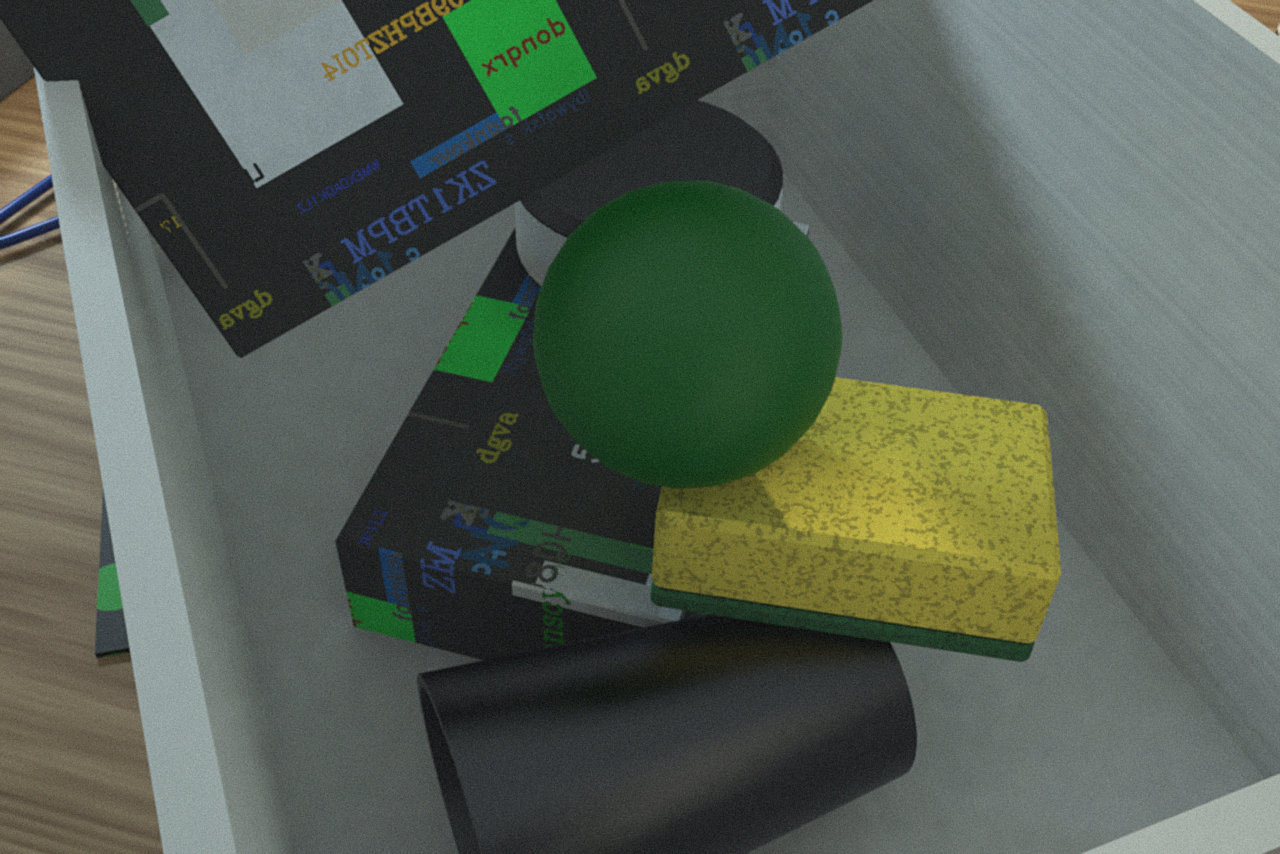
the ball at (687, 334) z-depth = 0.259 m
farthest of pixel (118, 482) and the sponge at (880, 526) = the sponge at (880, 526)
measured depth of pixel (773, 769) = 0.299 m
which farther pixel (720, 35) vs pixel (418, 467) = pixel (418, 467)
